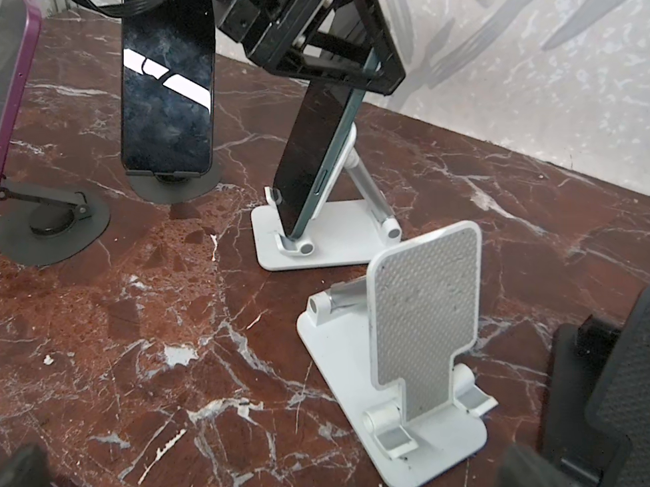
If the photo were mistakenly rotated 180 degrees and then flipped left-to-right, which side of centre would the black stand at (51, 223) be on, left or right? left
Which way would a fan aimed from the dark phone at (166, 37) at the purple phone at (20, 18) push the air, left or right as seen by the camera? left
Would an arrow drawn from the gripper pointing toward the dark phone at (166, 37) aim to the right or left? left
